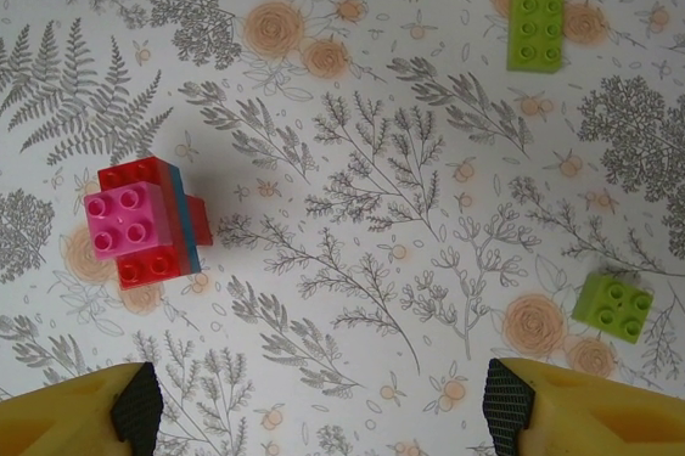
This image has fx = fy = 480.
1. In the approach direction, what's the distance between the fingertips and the green two-by-two brick at pixel (x=613, y=307)? (Unit: cm)
15.8
2. Vertical offset of the green two-by-four brick at pixel (x=535, y=21) w.r.t. gripper axis, gripper frame. (Unit: cm)
up by 4.9
3. Is the green two-by-four brick at pixel (x=535, y=21) located on the left relative to the gripper in this image? (Y/N)
N
4. how far ahead of the gripper tips is the green two-by-four brick at pixel (x=535, y=21) along its axis
(Unit: cm)
25.9
5. What lateral offset do the fingertips have to make up to be aligned with the green two-by-two brick at pixel (x=613, y=307)? (Unit: cm)
right by 17.8
